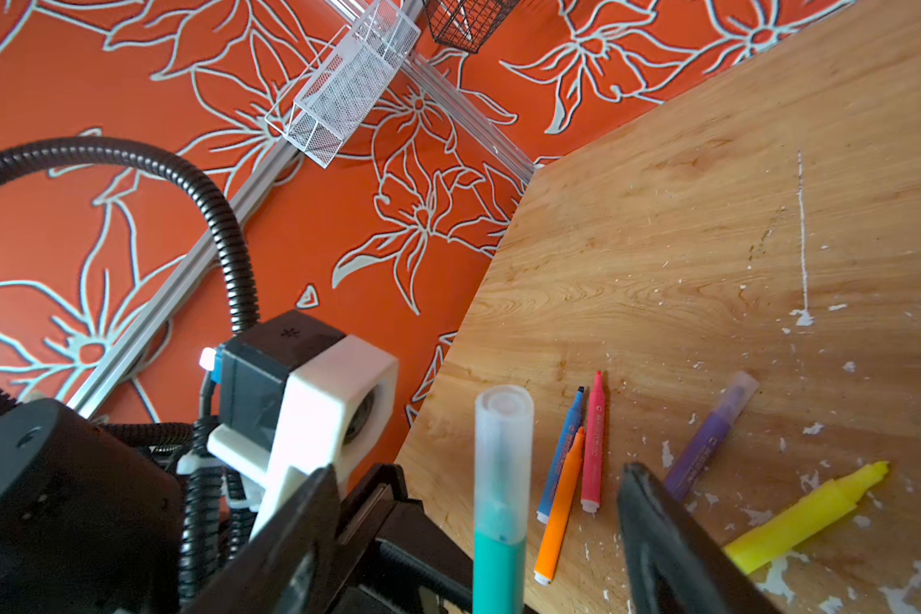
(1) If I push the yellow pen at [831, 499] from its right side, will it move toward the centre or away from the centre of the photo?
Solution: toward the centre
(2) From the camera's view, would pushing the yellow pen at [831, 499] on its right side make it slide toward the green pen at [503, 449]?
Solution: yes
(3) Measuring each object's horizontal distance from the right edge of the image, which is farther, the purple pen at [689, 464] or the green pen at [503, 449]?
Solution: the green pen
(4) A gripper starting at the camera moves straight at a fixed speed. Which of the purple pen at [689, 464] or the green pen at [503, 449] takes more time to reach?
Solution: the purple pen
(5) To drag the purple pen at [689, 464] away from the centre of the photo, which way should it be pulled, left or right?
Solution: right
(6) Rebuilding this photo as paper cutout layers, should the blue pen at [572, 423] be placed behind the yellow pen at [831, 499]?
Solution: yes
